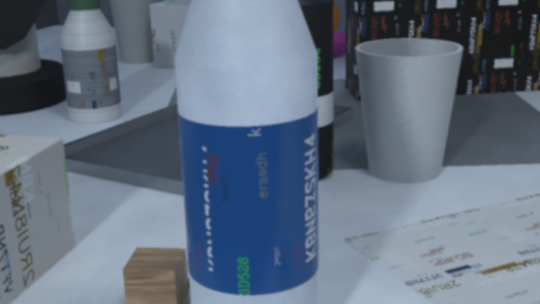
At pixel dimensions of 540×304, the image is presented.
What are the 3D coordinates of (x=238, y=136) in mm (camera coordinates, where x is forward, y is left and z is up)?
(312, 13, 6)

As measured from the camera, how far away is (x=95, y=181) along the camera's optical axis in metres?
0.596

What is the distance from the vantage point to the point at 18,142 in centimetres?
45.4

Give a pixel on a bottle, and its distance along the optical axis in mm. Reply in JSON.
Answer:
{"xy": [90, 62], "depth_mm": 736}

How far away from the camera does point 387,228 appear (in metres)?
0.498

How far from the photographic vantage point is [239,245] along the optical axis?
32.7 centimetres

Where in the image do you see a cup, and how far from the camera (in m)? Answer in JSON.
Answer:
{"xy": [407, 105], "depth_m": 0.550}

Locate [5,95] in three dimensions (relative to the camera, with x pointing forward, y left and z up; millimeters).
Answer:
(786, 266, 57)

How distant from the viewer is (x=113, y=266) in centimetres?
45.5

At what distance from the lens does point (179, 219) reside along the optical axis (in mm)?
520

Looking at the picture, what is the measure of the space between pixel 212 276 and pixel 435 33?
52.9 centimetres

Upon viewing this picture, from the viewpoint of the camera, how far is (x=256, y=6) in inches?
12.01

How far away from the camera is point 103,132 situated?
685 millimetres

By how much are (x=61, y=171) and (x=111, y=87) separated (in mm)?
303
